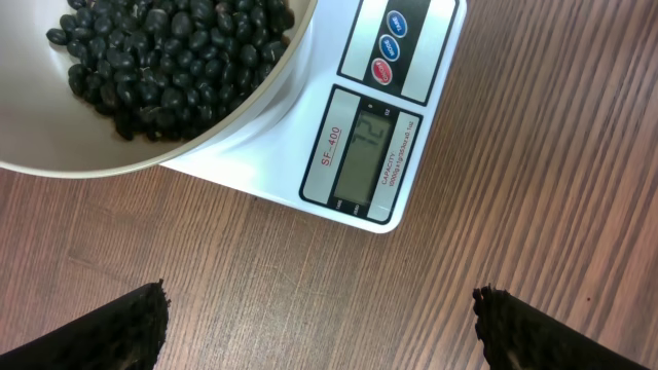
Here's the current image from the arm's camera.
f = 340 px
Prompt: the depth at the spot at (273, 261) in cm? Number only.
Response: 21.2

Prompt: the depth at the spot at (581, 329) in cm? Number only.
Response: 21.2

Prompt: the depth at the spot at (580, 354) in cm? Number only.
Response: 6.2

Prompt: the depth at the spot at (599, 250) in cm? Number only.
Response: 21.1

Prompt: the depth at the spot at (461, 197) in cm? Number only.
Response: 21.0

